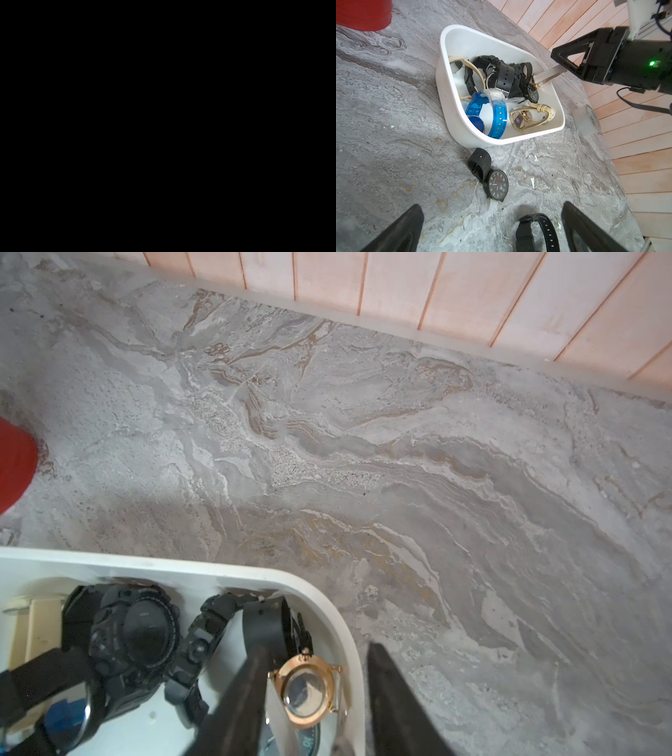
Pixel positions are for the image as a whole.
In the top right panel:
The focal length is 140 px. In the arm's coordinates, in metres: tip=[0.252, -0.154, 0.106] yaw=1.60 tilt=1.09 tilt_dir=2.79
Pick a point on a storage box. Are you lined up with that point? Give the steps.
Storage box: at (479, 39)
Going straight down, the gripper lands at: (445, 210)
Gap right in the picture ≈ -0.004 m
Gap up in the picture ≈ 0.215 m
Picture right, in the arm's axes = (cos(yaw), sin(yaw)) = (cos(1.60), sin(1.60)) = (-0.029, 1.000)
Picture up, in the arm's axes = (-sin(yaw), cos(yaw)) = (-1.000, -0.029)
Move = gap right * picture right + gap up * picture up = -0.004 * (-0.029, 1.000) + 0.215 * (-1.000, -0.029) = (-0.215, -0.010) m
Target = tip + move = (0.252, -0.154) + (-0.215, -0.010) = (0.037, -0.164) m
Length of the move = sqrt((-0.215)^2 + (-0.010)^2) = 0.215 m
Lined up (within 0.02 m)? 0.215 >= 0.02, so no
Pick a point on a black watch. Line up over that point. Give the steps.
Black watch: at (497, 185)
Going straight down, the gripper lands at: (445, 210)
Gap right in the picture ≈ 0.069 m
Gap up in the picture ≈ 0.029 m
Picture right, in the arm's axes = (cos(yaw), sin(yaw)) = (cos(1.60), sin(1.60)) = (-0.029, 1.000)
Picture up, in the arm's axes = (-sin(yaw), cos(yaw)) = (-1.000, -0.029)
Move = gap right * picture right + gap up * picture up = 0.069 * (-0.029, 1.000) + 0.029 * (-1.000, -0.029) = (-0.031, 0.068) m
Target = tip + move = (0.252, -0.154) + (-0.031, 0.068) = (0.221, -0.086) m
Length of the move = sqrt((-0.031)^2 + 0.068^2) = 0.075 m
Lined up to begin with (within 0.02 m)? 0.075 >= 0.02, so no
